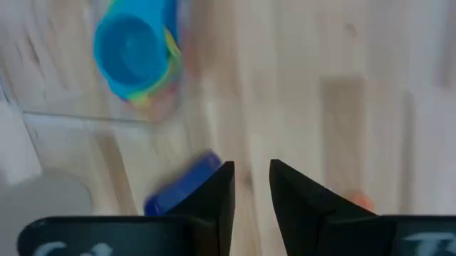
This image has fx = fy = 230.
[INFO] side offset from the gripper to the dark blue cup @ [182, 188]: 7 cm left
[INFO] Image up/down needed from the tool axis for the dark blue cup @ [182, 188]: down
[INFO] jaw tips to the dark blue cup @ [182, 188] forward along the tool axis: 16 cm
